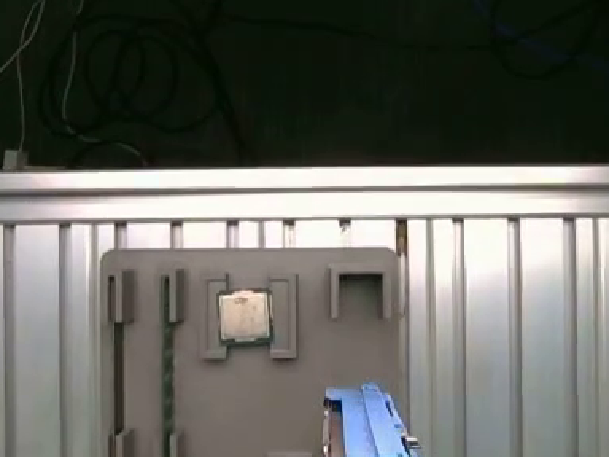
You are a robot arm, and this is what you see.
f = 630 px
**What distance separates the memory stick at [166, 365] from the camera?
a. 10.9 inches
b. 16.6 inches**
b

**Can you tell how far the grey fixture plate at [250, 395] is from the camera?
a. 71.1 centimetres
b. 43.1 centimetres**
b

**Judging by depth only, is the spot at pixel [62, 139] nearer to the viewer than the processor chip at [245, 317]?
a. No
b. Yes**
a

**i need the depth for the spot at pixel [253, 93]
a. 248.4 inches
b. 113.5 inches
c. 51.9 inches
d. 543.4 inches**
c

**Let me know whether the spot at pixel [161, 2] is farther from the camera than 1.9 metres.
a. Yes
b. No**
b

